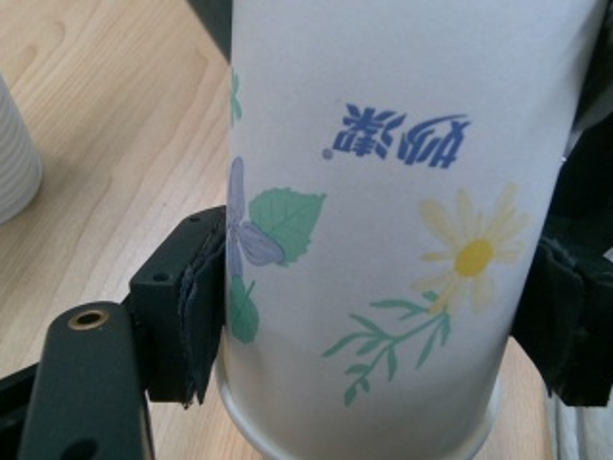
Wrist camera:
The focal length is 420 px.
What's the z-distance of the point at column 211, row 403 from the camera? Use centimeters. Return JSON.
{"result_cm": 18}
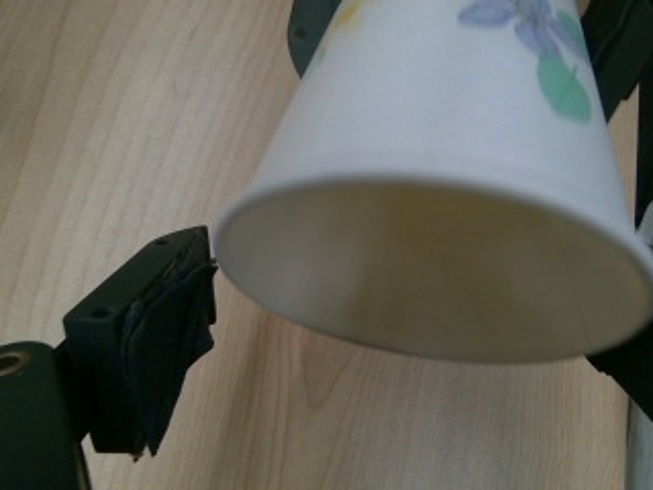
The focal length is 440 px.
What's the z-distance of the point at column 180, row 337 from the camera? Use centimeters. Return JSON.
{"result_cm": 8}
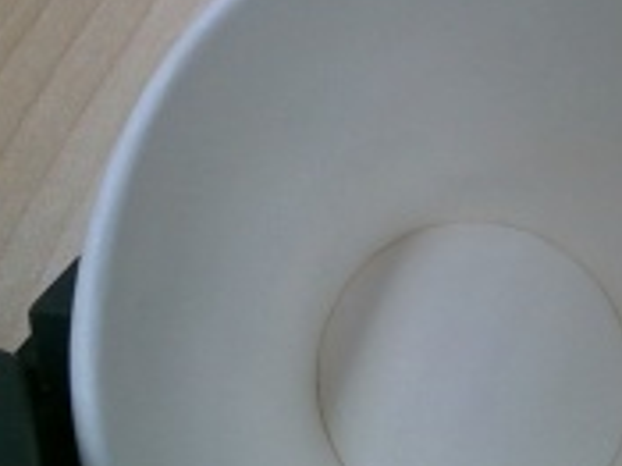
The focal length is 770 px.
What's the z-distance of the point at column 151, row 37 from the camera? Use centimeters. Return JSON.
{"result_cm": 16}
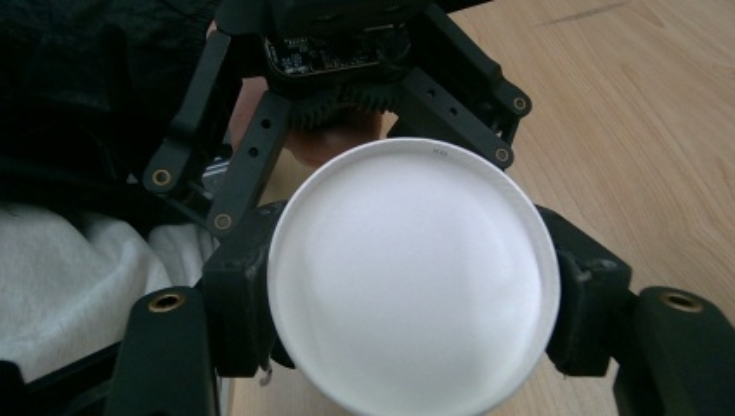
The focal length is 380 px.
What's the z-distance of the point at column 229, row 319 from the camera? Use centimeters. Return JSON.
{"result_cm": 7}
